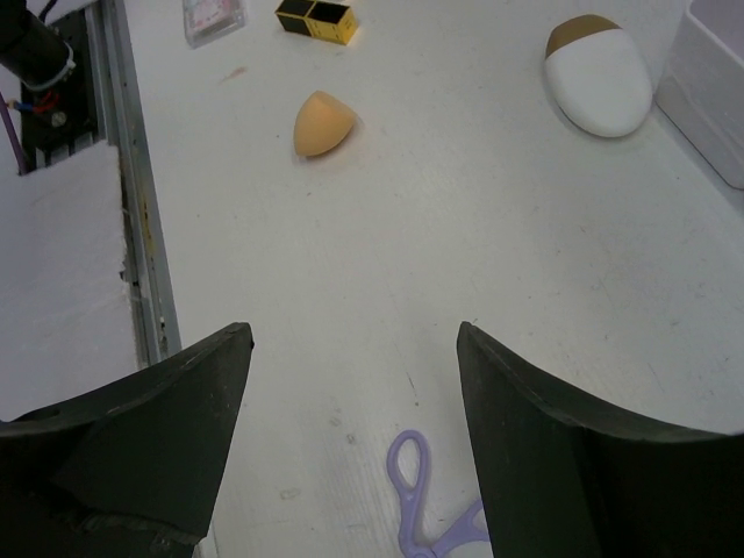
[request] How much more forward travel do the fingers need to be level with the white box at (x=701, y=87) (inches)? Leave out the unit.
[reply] 7
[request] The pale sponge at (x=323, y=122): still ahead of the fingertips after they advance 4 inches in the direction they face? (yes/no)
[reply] yes
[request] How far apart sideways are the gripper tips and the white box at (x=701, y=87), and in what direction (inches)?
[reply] right: 8
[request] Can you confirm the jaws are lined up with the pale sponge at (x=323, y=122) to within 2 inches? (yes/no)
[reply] no
